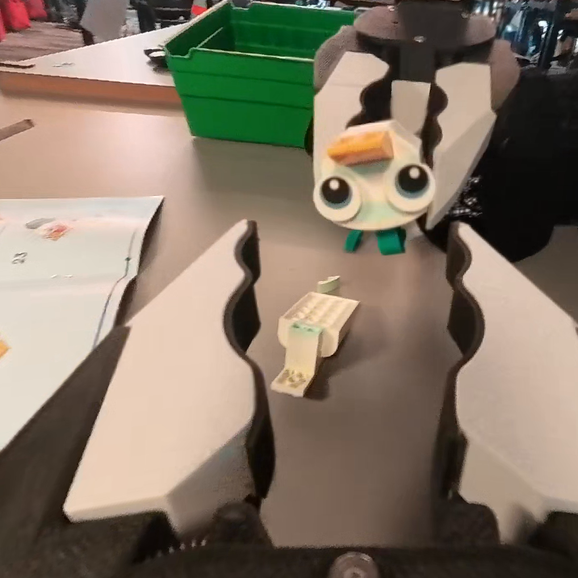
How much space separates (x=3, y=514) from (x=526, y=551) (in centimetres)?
6.6

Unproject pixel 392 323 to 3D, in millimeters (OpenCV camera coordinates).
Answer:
(65, 20, 272)

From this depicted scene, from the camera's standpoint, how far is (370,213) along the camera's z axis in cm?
14.7

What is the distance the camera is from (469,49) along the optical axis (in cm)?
20.6

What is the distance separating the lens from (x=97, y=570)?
2.37 inches

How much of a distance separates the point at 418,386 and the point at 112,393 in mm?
179

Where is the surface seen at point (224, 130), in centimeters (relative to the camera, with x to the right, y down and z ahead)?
(-6.7, -18.2, 53.3)

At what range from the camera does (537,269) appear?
32.5cm

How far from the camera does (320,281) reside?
0.312 m

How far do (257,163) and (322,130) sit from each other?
0.315 meters

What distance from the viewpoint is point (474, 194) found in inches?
13.23

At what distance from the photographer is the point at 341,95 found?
19.5 centimetres

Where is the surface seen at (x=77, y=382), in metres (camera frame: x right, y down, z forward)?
(-0.035, 0.016, 0.087)

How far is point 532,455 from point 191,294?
7.4 centimetres

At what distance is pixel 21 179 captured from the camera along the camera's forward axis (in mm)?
449

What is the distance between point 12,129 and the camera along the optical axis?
22.31 inches
